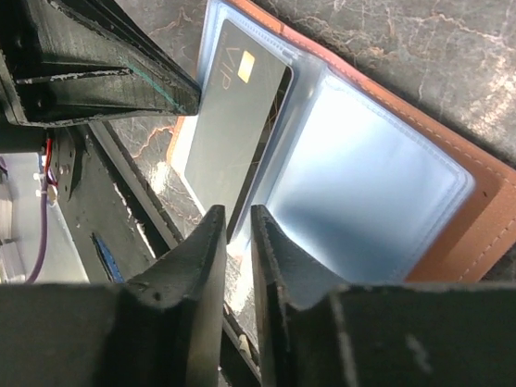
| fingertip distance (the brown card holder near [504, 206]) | 0.084m. |
